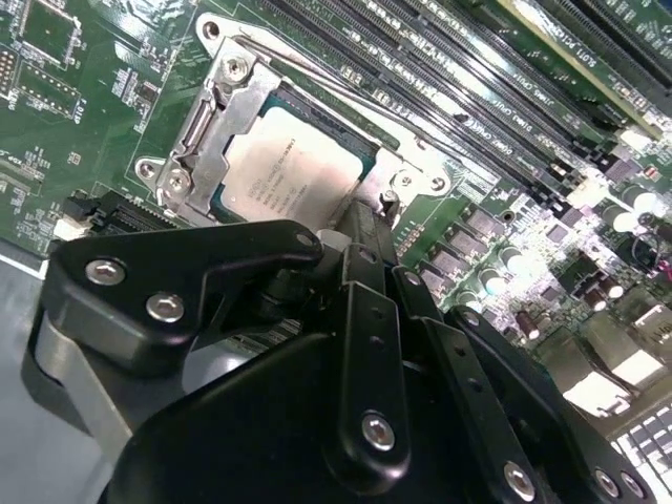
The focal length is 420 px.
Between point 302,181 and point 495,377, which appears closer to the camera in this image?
point 495,377

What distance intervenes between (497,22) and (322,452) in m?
0.13

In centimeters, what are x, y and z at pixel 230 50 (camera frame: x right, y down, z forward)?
(-3.4, -6.4, 13.4)

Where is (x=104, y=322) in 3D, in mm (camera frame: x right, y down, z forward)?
(-37, 12, 66)

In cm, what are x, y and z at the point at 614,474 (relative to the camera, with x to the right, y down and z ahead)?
(5.6, 4.5, 8.2)

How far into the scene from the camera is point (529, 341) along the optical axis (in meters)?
0.19

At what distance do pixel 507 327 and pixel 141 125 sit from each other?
175 mm

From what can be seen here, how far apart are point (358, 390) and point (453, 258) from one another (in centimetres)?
10.8

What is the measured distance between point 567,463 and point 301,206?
111 mm

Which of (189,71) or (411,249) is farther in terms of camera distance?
(411,249)

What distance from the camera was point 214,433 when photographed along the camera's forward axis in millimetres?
60

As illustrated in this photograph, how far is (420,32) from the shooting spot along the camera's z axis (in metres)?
0.13

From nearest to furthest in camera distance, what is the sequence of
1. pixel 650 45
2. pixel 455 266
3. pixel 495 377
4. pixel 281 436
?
pixel 281 436, pixel 495 377, pixel 650 45, pixel 455 266

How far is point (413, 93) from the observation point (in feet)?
0.46

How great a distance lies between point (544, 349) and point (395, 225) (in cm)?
9.7

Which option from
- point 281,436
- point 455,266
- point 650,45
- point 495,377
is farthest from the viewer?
point 455,266

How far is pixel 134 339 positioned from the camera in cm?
6.6

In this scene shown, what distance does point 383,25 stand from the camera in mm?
132

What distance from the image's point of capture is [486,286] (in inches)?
6.70

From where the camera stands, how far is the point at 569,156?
144 millimetres

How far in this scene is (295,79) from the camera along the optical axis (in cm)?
13.8

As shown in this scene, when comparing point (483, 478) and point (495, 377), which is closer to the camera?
point (483, 478)
